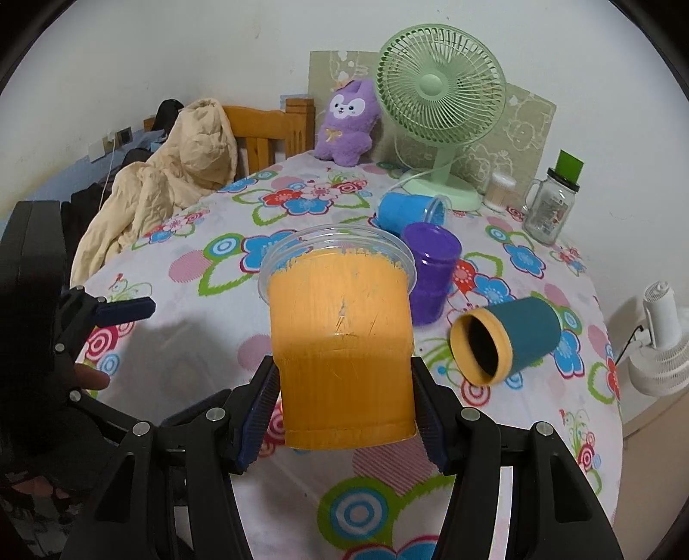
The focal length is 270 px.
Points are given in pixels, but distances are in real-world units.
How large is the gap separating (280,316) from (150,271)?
280mm

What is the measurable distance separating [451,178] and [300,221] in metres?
0.359

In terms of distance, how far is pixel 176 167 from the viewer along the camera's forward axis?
2.075 ft

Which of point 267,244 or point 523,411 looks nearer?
point 523,411

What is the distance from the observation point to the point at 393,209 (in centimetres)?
32.2

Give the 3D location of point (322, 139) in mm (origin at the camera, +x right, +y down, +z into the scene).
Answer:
(-46, -360, 538)

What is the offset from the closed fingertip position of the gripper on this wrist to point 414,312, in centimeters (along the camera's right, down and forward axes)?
(6.3, -2.0, 9.9)

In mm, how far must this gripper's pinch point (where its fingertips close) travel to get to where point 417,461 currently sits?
102

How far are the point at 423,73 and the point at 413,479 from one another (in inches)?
18.71

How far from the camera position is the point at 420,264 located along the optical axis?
0.200m

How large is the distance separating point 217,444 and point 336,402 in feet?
0.136

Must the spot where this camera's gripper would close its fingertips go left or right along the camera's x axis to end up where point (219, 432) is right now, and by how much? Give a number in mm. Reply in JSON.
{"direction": "left", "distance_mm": 38}

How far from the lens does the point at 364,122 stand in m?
0.489

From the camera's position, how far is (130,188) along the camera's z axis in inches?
16.83

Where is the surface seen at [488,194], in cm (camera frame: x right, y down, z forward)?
(31.2, -21.6, 47.6)

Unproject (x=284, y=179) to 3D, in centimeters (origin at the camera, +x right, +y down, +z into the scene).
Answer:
(-11.2, -22.6, 47.6)

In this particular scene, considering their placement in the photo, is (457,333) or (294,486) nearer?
(294,486)

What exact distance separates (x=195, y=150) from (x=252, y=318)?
0.623m

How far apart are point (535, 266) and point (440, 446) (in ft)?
1.321

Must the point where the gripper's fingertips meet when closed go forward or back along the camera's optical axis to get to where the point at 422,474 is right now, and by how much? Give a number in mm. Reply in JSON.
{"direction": "forward", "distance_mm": 20}

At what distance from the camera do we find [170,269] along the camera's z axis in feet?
0.911

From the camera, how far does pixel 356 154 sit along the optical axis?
1.759 feet

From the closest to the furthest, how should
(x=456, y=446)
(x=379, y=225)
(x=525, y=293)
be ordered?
1. (x=456, y=446)
2. (x=525, y=293)
3. (x=379, y=225)

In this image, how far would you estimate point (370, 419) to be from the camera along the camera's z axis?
0.270ft

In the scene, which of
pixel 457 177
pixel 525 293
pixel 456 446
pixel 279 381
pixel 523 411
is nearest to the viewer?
pixel 456 446

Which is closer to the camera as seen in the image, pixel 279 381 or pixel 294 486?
pixel 279 381

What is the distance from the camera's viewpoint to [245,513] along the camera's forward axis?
0.121 metres
